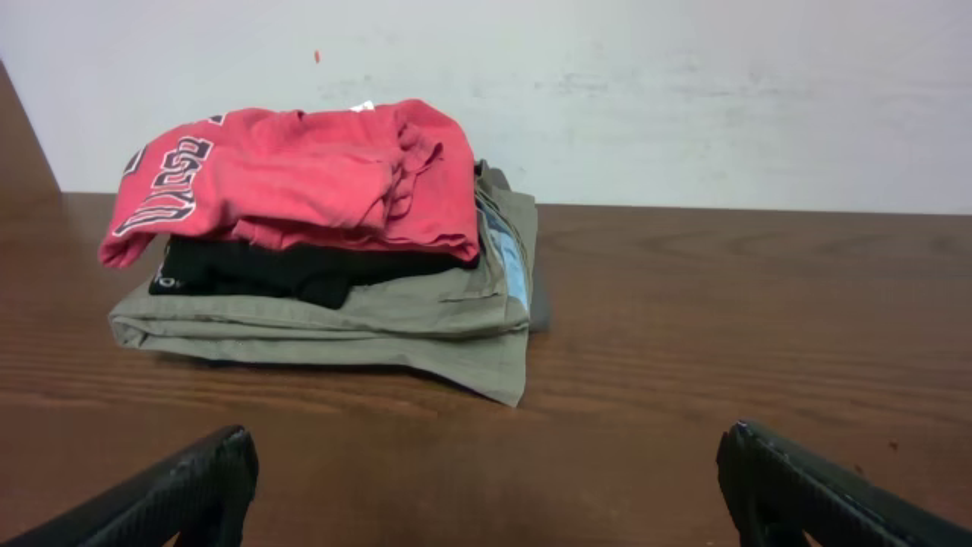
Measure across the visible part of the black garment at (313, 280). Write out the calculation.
Actual span ~ 3.8 cm
Endpoints: (312, 303), (316, 247)
Span in the image = sqrt((316 - 312)**2 + (303 - 247)**2) = 56 px
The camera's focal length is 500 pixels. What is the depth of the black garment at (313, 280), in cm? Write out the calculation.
Depth = focal length * actual span / span in the image = 500 * 3.8 / 56 = 33.9 cm
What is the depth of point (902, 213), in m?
0.617
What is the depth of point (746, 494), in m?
0.087
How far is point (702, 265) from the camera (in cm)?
49.7
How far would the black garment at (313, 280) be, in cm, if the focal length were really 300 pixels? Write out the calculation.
Depth = focal length * actual span / span in the image = 300 * 3.8 / 56 = 20.4 cm
